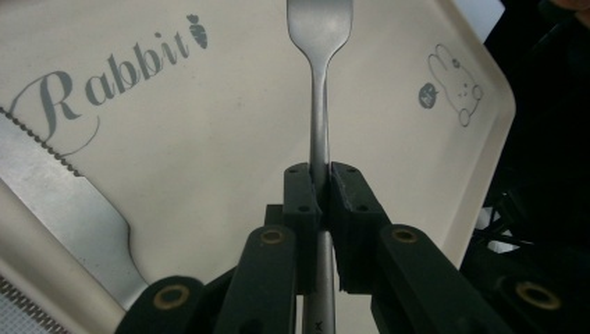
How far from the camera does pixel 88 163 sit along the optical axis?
0.405ft

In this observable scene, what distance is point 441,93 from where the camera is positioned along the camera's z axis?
0.888ft

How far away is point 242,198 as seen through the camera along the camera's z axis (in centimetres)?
15.4

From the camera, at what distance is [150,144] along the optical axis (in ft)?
0.45

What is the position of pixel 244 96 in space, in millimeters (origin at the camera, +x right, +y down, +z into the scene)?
(-28, -39, 168)

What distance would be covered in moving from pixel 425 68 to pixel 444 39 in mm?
60

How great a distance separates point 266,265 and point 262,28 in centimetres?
16.5

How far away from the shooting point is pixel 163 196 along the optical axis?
0.442ft

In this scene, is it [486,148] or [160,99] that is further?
[486,148]

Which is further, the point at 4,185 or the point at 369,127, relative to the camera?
the point at 369,127

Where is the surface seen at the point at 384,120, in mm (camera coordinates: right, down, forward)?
(66, -35, 223)

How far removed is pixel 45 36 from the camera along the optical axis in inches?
5.00

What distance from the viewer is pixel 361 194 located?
82 millimetres

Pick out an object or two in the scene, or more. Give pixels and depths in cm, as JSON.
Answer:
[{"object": "knife", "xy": [68, 209], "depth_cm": 11.6}, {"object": "tray", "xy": [209, 160], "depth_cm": 15.0}]

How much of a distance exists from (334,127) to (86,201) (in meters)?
0.14

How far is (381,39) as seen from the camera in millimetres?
246

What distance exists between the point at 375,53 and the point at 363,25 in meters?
0.02

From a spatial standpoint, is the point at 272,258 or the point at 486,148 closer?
the point at 272,258
